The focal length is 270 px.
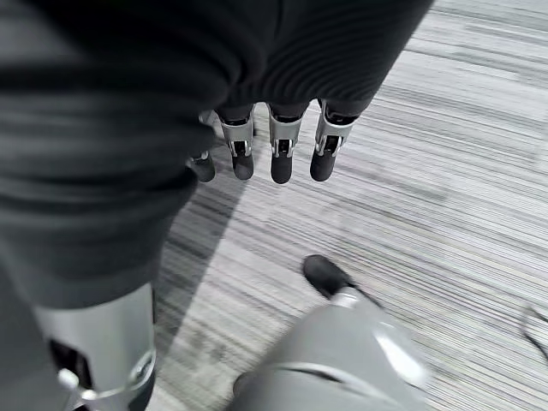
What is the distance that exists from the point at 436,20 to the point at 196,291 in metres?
0.822

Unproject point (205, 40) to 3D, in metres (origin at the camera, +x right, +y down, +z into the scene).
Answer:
(-0.011, -0.034, 0.052)

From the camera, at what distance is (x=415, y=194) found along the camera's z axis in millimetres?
550

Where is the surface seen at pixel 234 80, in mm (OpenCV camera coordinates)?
(-7, -35, 69)

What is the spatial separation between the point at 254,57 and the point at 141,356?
0.085 m

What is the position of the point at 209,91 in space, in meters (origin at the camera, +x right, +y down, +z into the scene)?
(-0.011, -0.028, 0.060)

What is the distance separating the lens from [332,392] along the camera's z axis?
0.470 feet

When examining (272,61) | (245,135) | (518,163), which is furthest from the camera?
(518,163)

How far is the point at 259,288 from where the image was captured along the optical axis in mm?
579

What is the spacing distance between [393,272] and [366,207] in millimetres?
139

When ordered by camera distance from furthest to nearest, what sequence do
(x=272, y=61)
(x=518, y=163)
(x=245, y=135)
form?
(x=518, y=163), (x=245, y=135), (x=272, y=61)

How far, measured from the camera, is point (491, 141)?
53.9 centimetres

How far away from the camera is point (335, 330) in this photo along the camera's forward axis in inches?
8.09

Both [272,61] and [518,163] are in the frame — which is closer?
[272,61]

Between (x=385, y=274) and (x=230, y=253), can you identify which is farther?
(x=230, y=253)

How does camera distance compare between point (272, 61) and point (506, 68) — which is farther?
point (506, 68)

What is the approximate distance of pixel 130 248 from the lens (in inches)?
2.40

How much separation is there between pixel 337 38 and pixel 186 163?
0.163 feet

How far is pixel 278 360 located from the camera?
0.168m

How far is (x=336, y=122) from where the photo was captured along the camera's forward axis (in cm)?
13.3

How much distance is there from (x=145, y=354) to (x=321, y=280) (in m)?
0.490

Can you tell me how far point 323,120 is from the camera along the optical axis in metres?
0.138

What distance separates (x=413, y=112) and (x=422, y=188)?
0.172m
